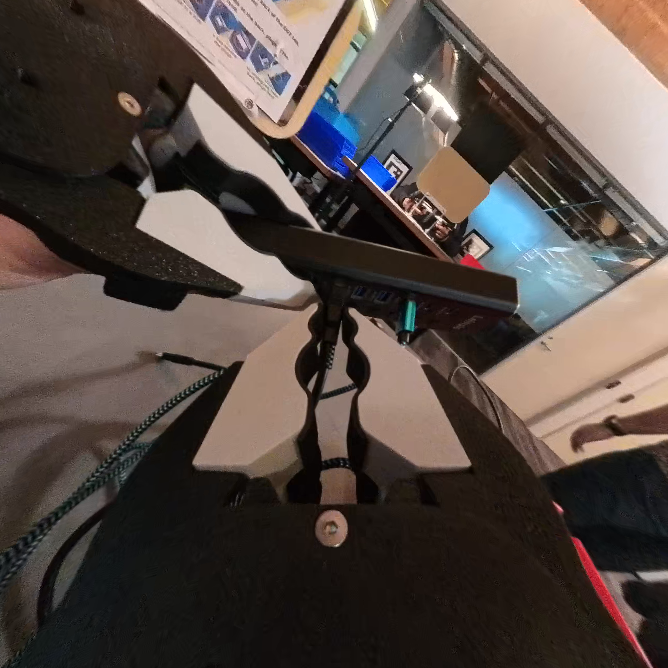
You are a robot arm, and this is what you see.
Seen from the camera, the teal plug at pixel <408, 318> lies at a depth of 6 inches.
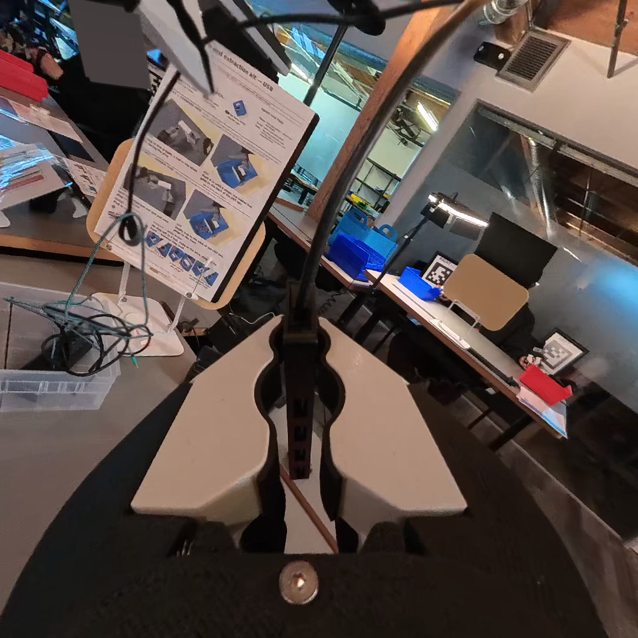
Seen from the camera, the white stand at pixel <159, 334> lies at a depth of 32 inches.
